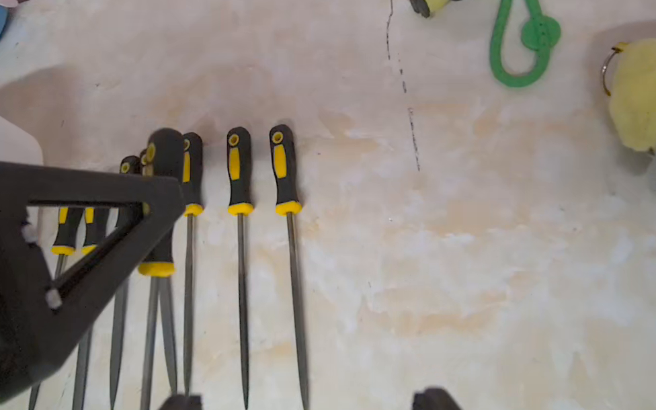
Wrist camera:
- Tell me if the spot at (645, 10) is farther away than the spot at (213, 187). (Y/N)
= N
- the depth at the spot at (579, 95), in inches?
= 10.7
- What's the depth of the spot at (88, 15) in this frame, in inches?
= 17.8
